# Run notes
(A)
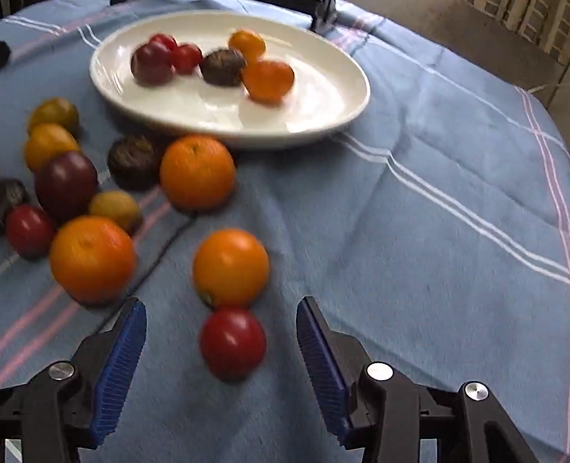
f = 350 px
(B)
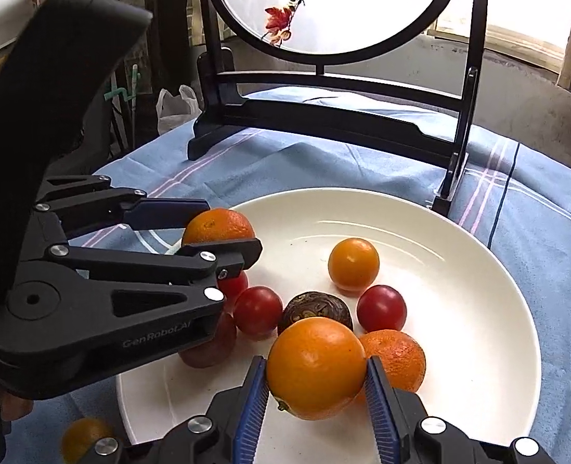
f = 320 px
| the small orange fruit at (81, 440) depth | 0.12 meters |
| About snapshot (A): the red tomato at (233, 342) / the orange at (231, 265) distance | 0.04 meters |
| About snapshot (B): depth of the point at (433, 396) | 0.15 meters |
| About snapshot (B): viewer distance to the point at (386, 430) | 0.07 meters |
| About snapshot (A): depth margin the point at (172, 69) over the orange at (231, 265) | 0.13 meters |
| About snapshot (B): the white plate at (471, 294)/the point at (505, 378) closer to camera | the point at (505, 378) |
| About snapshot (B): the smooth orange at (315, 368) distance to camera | 0.10 meters |
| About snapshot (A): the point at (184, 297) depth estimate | 0.17 meters |
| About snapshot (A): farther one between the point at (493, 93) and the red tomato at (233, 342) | the point at (493, 93) |
